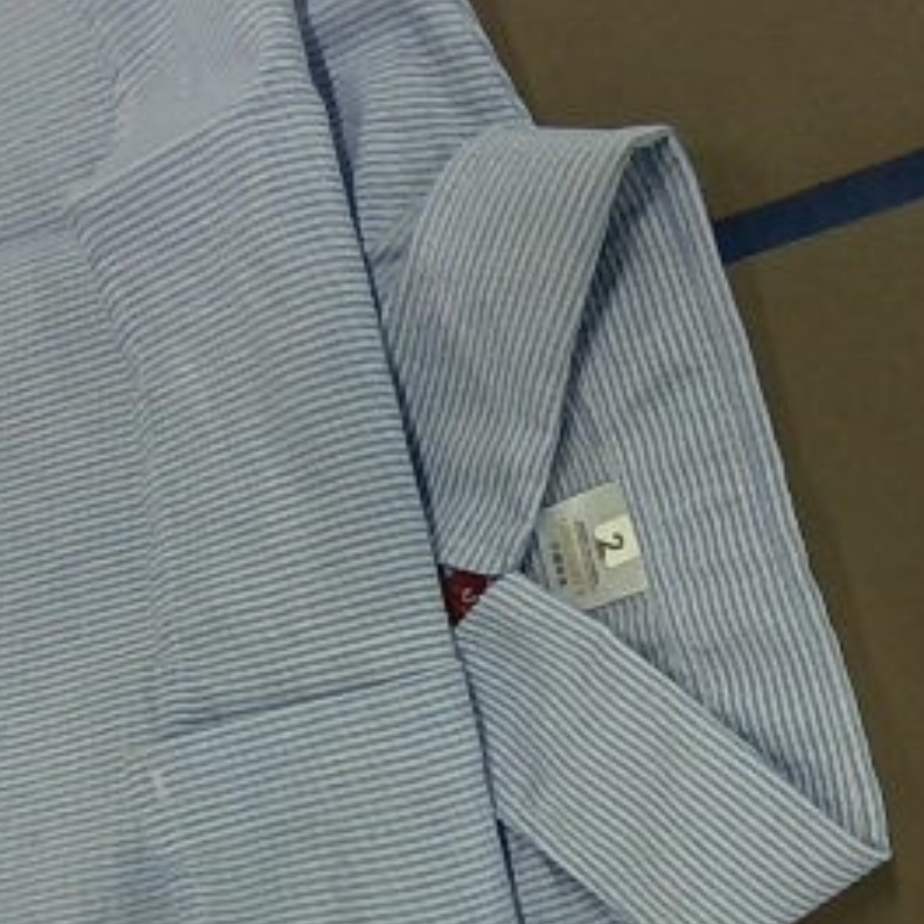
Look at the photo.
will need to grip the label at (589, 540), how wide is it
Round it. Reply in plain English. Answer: It measures about 1in.
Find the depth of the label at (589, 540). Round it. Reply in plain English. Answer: 14in.
